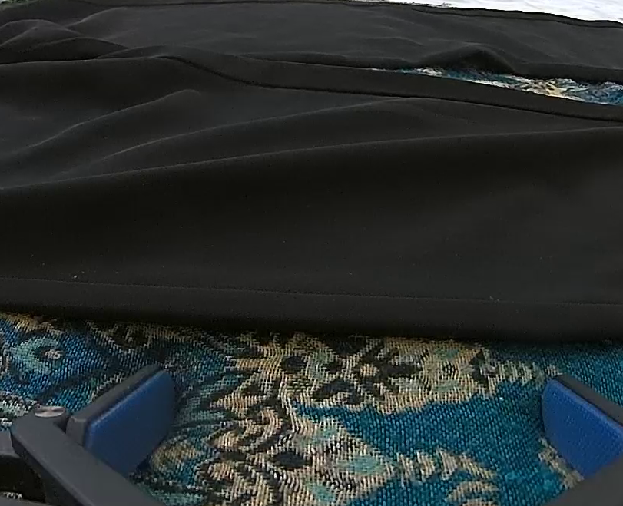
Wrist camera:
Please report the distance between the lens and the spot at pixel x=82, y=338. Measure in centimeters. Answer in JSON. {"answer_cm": 16.1}
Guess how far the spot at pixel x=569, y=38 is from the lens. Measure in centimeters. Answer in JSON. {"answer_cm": 47.8}
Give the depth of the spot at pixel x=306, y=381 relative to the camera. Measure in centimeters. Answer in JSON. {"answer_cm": 15.0}
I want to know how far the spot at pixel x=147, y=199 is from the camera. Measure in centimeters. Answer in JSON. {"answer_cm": 19.9}
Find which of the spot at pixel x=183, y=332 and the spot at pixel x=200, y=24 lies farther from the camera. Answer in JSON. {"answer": "spot at pixel x=200, y=24"}
